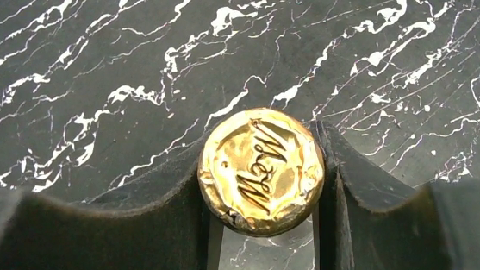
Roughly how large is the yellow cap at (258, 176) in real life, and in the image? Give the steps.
Actual size: about 3.1 cm
Edge pixels: (230, 226), (292, 118)
Apparent size = sqrt((292 - 230)^2 + (226 - 118)^2) = 125 px
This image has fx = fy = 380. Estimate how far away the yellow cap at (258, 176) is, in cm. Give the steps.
Depth = focal length * actual size / apparent size = 380 * 3.1 / 125 = 9.4 cm
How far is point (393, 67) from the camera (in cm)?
43.0
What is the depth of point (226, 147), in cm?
9.7
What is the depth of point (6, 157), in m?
0.41
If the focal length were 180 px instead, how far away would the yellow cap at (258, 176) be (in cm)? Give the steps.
Depth = focal length * actual size / apparent size = 180 * 3.1 / 125 = 4.5 cm
